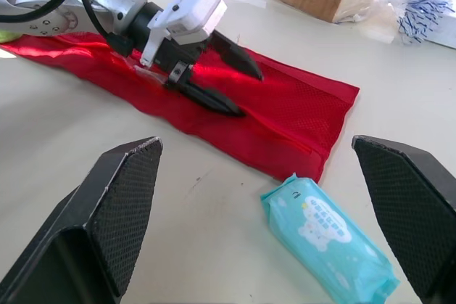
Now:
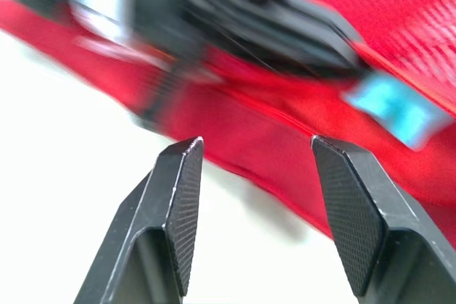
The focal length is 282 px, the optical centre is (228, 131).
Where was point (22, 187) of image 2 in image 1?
[67, 189]
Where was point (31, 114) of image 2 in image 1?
[76, 151]
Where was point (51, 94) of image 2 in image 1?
[90, 141]
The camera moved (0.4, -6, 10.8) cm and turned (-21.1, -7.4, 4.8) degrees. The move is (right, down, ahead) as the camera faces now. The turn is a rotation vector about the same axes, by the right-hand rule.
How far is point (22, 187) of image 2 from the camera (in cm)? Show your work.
In image 1: (67, 189)
Lens distortion: small
Without the rotation = (67, 189) rotated by (21.1, 7.4, -4.8) degrees = (115, 94)
Disparity in x = 115 − 22 = 93 px
Pixels from centre = 115 − 228 = -113 px
Depth = (focal length × move right − pixels from centre × move ahead) ÷ disparity = (282 × 0.4 − (-113) × 10.8) ÷ 93 = (112.8 − (-1220.4)) ÷ 93 = 1333.2 ÷ 93 = 14.3 cm
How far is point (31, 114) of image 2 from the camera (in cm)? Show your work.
In image 1: (76, 151)
Lens distortion: small
Without the rotation = (76, 151) rotated by (21.1, 7.4, -4.8) degrees = (114, 58)
Disparity in x = 114 − 31 = 83 px
Pixels from centre = 114 − 228 = -114 px
Depth = (focal length × move right − pixels from centre × move ahead) ÷ disparity = (282 × 0.4 − (-114) × 10.8) ÷ 83 = (112.8 − (-1231.2)) ÷ 83 = 1344 ÷ 83 = 16.2 cm
